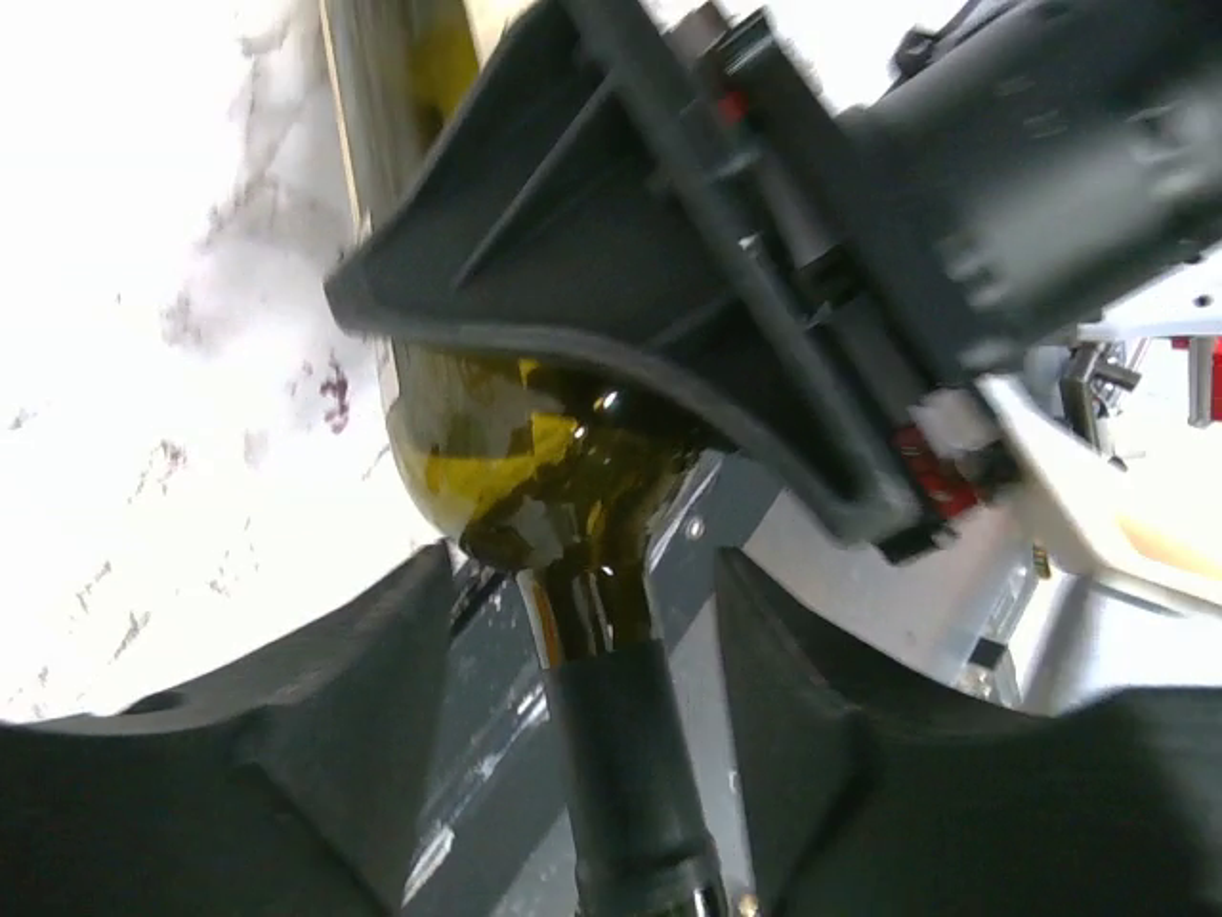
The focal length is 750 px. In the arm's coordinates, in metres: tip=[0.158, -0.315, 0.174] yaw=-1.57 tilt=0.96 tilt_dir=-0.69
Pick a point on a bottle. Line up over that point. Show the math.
Bottle: pixel (545, 467)
Spot straight below the gripper: (570, 557)
Offset right in the image ≈ -0.005 m
Offset up in the image ≈ 0.020 m
Image right, in the arm's axes = (cos(yaw), sin(yaw)) = (cos(-1.57), sin(-1.57)) = (0.001, -1.000)
Image up, in the arm's axes = (-sin(yaw), cos(yaw)) = (1.000, 0.001)
Move = offset right * image right + offset up * image up = -0.005 * (0.001, -1.000) + 0.020 * (1.000, 0.001) = (0.020, 0.005) m
New position = tip + move = (0.158, -0.315) + (0.020, 0.005) = (0.178, -0.310) m
Length of the move = sqrt(0.020^2 + 0.005^2) = 0.021 m
Lined up before the move (within 0.02 m)? 0.021 >= 0.02, so no
